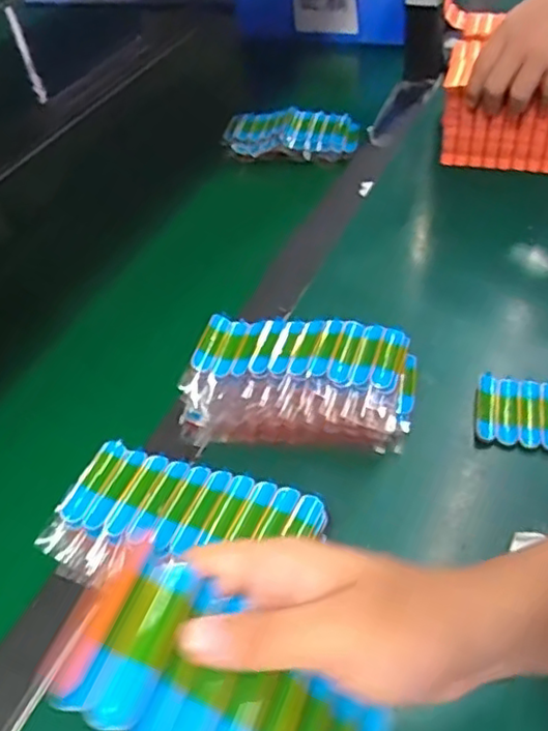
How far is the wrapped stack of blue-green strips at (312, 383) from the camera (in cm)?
50.2
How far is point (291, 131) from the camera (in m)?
0.784
